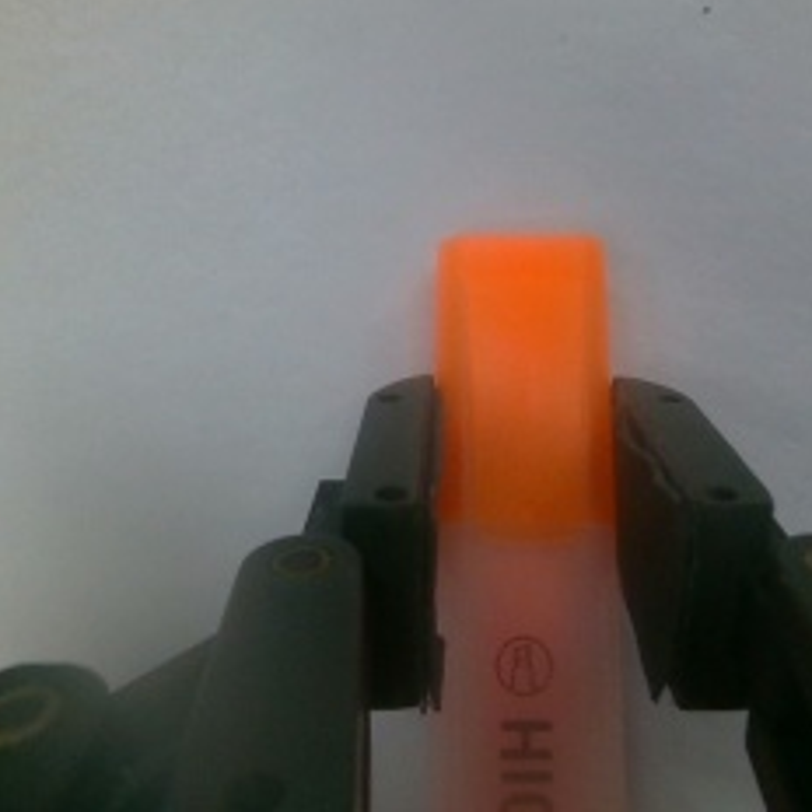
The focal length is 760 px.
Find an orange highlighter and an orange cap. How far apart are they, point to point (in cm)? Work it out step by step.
Orange highlighter: pixel (530, 729), depth ~ 8.1 cm
Orange cap: pixel (523, 320), depth ~ 8.6 cm
Gap across the image ~ 4.4 cm
Depth gap = 8.6 - 8.1 = 0.5 cm
Straight-line distance = sqrt(gap across the image**2 + depth gap**2) = sqrt(4.4**2 + 0.5**2) = 4.4 cm
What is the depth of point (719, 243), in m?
0.12
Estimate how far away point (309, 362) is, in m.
0.12
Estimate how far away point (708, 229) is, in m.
0.12
